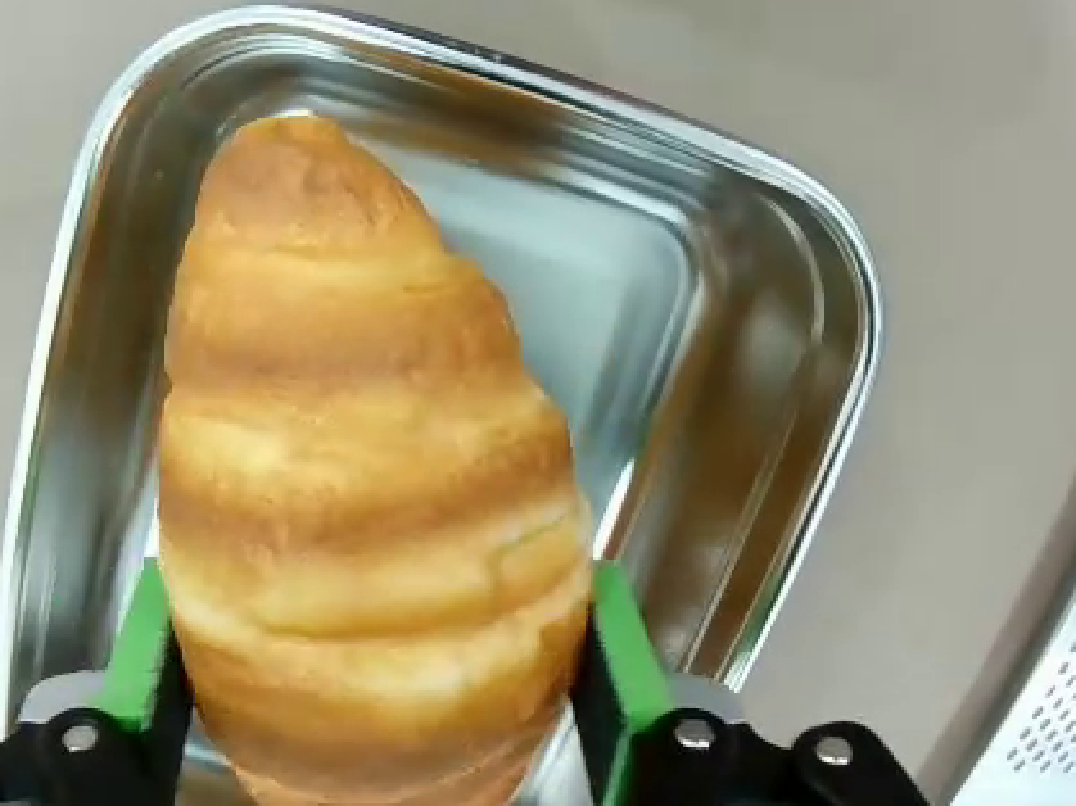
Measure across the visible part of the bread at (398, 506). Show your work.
Real size ≈ 5.8 cm
Endpoints: (160, 506), (584, 506)
Apparent size = 584 - 160 = 424 px
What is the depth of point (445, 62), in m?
0.123
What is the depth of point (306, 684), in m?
0.109
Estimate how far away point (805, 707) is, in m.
0.217
